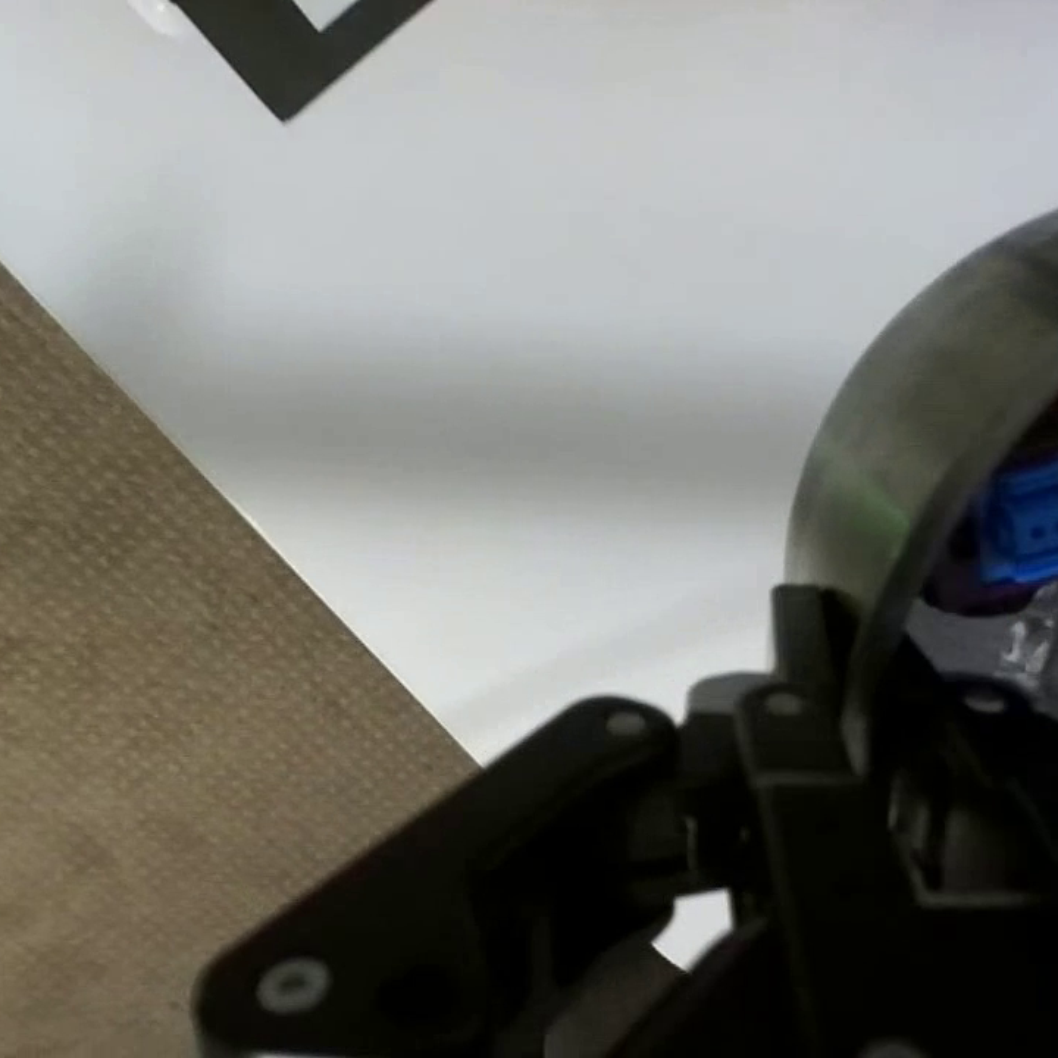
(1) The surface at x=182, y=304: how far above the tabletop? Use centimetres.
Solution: 0.0
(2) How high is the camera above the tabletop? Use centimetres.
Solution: 40.0
